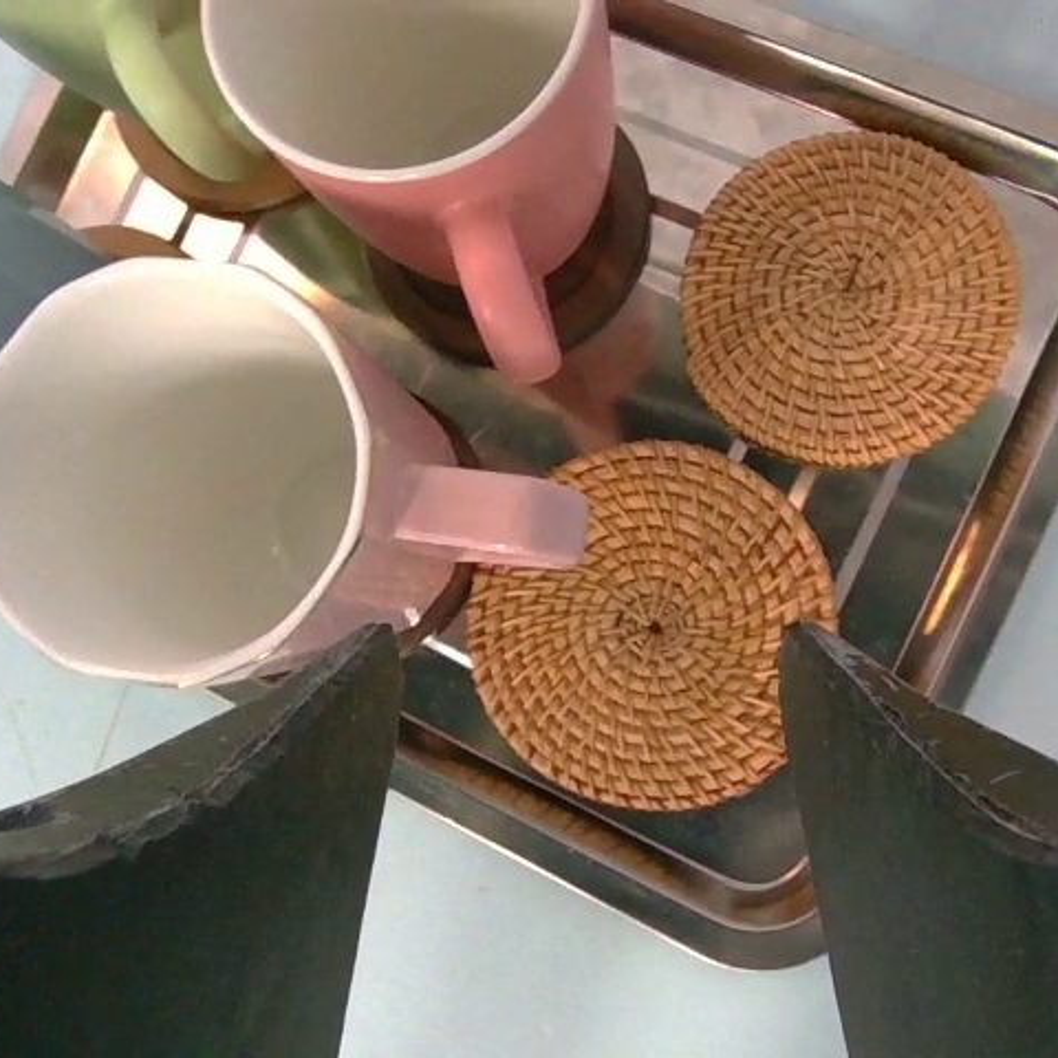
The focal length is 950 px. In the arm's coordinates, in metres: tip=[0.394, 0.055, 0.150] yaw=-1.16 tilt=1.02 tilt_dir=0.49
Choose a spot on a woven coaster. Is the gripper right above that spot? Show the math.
Woven coaster: at (620, 644)
Going straight down, the gripper lands at: (647, 649)
Gap right in the image ≈ -0.007 m
Gap up in the image ≈ 0.001 m
Image right, in the arm's axes = (cos(yaw), sin(yaw)) = (cos(-1.16), sin(-1.16)) = (0.399, -0.917)
Image up, in the arm's axes = (-sin(yaw), cos(yaw)) = (0.917, 0.399)
Move = gap right × image right + gap up × image up = -0.007 × (0.399, -0.917) + 0.001 × (0.917, 0.399) = (-0.002, 0.007) m
Goal = tip + move = (0.394, 0.055) + (-0.002, 0.007) = (0.392, 0.062) m
Distance to move = √((-0.002)² + 0.007²) = 0.007 m
Lined up (within 0.02 m)? 0.007 < 0.02, so yes
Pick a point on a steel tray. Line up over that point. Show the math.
Steel tray: at (743, 78)
Going straight down, the gripper lands at: (647, 649)
Gap right in the image ≈ 0.031 m
Gap up in the image ≈ 0.175 m
Image right, in the arm's axes = (cos(yaw), sin(yaw)) = (cos(-1.16), sin(-1.16)) = (0.399, -0.917)
Image up, in the arm's axes = (-sin(yaw), cos(yaw)) = (0.917, 0.399)
Move = gap right × image right + gap up × image up = 0.031 × (0.399, -0.917) + 0.175 × (0.917, 0.399) = (0.173, 0.041) m
Goal = tip + move = (0.394, 0.055) + (0.173, 0.041) = (0.567, 0.096) m
Distance to move = √(0.173² + 0.041²) = 0.178 m
Already lined up (within 0.02 m)? 0.178 ≥ 0.02, so no
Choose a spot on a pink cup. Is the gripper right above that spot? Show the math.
Pink cup: at (430, 104)
Going straight down, the gripper lands at: (647, 649)
Gap right in the image ≈ -0.049 m
Gap up in the image ≈ 0.134 m
Image right, in the arm's axes = (cos(yaw), sin(yaw)) = (cos(-1.16), sin(-1.16)) = (0.399, -0.917)
Image up, in the arm's axes = (-sin(yaw), cos(yaw)) = (0.917, 0.399)
Move = gap right × image right + gap up × image up = -0.049 × (0.399, -0.917) + 0.134 × (0.917, 0.399) = (0.103, 0.098) m
Goal = tip + move = (0.394, 0.055) + (0.103, 0.098) = (0.497, 0.153) m
Distance to move = √(0.103² + 0.098²) = 0.142 m
Lined up (within 0.02 m)? 0.142 ≥ 0.02, so no
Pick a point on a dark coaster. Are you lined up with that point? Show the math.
Dark coaster: at (594, 281)
Going straight down, the gripper lands at: (647, 649)
Gap right in the image ≈ -0.015 m
Gap up in the image ≈ 0.109 m
Image right, in the arm's axes = (cos(yaw), sin(yaw)) = (cos(-1.16), sin(-1.16)) = (0.399, -0.917)
Image up, in the arm's axes = (-sin(yaw), cos(yaw)) = (0.917, 0.399)
Move = gap right × image right + gap up × image up = -0.015 × (0.399, -0.917) + 0.109 × (0.917, 0.399) = (0.094, 0.057) m
Goal = tip + move = (0.394, 0.055) + (0.094, 0.057) = (0.488, 0.112) m
Distance to move = √(0.094² + 0.057²) = 0.110 m
Lined up (within 0.02 m)? 0.110 ≥ 0.02, so no
